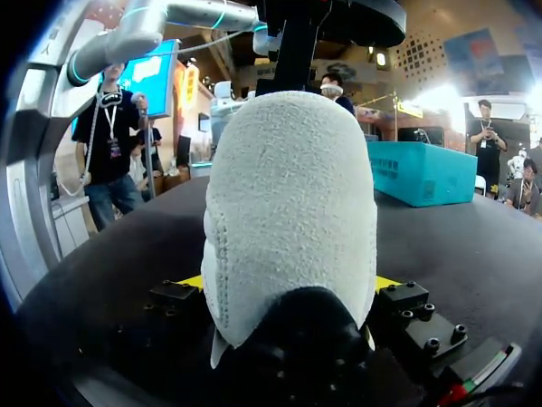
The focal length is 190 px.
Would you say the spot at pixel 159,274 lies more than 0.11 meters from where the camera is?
Yep.
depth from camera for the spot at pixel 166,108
1.111 meters.
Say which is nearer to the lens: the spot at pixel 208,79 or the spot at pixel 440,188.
The spot at pixel 440,188.
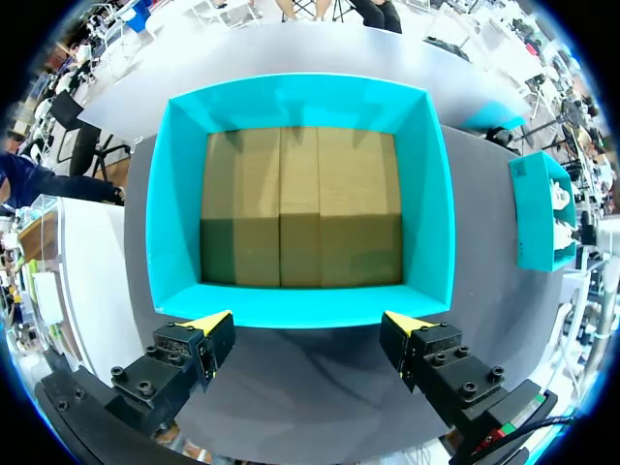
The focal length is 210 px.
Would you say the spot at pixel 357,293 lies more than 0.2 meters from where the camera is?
Yep.
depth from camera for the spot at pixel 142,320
0.332 meters.
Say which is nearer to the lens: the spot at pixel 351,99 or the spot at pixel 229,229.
The spot at pixel 351,99.
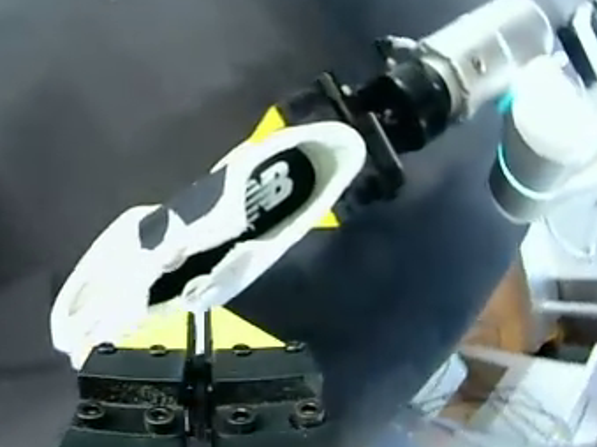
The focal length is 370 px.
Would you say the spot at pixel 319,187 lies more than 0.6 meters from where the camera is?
Nope.
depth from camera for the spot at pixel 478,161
0.501 meters.
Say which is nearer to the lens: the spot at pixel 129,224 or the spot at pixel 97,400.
The spot at pixel 97,400.
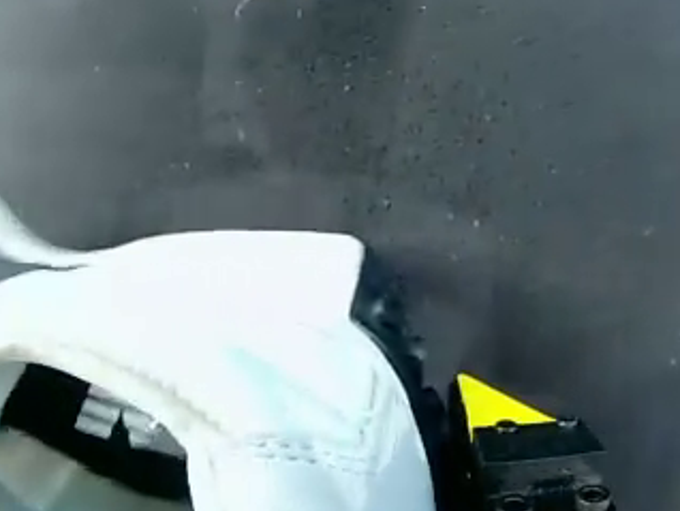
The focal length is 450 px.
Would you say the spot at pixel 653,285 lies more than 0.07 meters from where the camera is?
Yep.
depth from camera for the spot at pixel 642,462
0.135 meters.
